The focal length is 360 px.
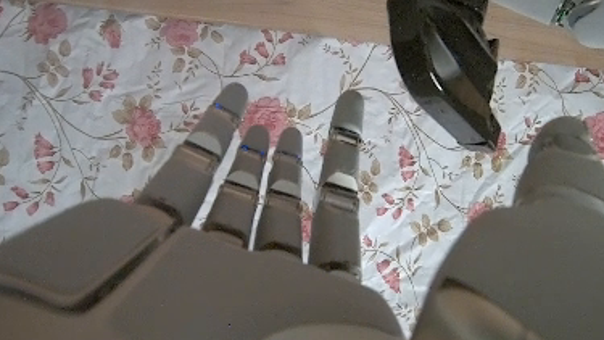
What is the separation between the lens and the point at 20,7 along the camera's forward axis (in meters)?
0.583

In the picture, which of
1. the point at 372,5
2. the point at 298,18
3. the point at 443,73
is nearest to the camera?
the point at 443,73

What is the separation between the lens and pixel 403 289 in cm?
59.1

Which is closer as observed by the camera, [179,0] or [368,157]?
[179,0]

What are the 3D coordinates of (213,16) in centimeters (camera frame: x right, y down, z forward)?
(-13.7, -22.0, 56.5)

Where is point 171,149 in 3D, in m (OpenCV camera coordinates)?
(-0.208, -0.031, 0.585)

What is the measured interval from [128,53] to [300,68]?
277 millimetres

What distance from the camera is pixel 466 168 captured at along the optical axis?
1.967 feet

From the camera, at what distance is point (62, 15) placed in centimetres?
58.4

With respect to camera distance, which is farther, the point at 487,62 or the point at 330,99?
the point at 330,99

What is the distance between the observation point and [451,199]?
0.598 metres

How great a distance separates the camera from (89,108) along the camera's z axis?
0.583 meters

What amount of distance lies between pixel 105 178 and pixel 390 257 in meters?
0.475

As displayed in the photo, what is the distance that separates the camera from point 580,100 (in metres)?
0.600

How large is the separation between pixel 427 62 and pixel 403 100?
1.603 feet

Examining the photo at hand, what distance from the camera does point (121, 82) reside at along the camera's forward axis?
0.585 metres

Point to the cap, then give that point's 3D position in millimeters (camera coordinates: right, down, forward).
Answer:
(446, 37), at (57, -48, 138)

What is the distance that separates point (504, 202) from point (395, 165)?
19.9 centimetres
